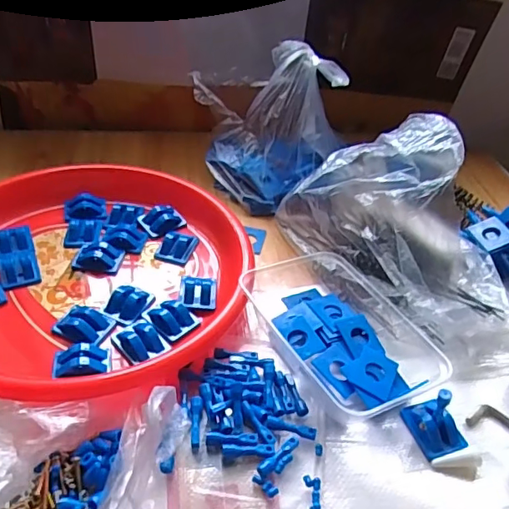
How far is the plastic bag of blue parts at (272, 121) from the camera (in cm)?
60.8
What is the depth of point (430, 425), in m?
0.371
